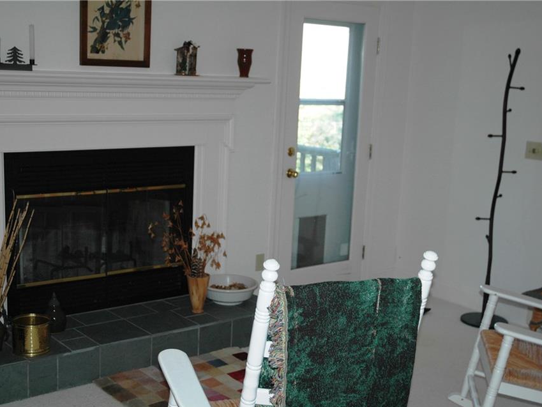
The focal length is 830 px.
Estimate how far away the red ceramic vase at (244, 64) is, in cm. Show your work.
Edge pixels: (245, 48), (243, 77)
Real span: about 17.8 cm
Span in the image = sqrt((245 - 243)^2 + (77 - 48)^2) = 29 px
Depth = focal length * real span / span in the image = 830 * 17.8 / 29 = 509.4 cm
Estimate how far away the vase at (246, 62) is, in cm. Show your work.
Edge pixels: (245, 48), (243, 77)
Real span: about 17.8 cm
Span in the image = sqrt((245 - 243)^2 + (77 - 48)^2) = 29 px
Depth = focal length * real span / span in the image = 830 * 17.8 / 29 = 509.4 cm
